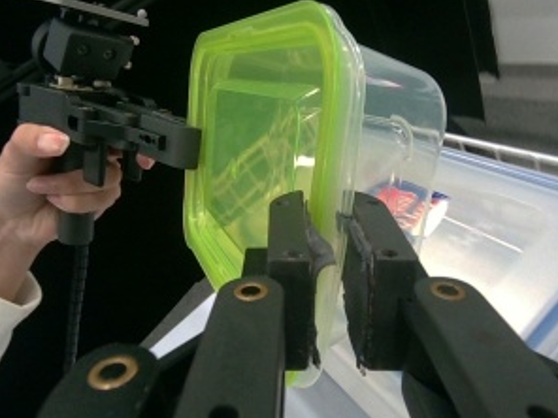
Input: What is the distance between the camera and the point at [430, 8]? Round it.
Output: 119 cm
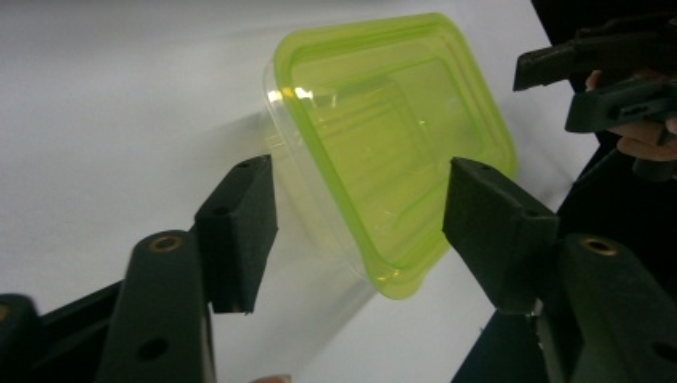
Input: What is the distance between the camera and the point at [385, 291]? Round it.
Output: 13 cm
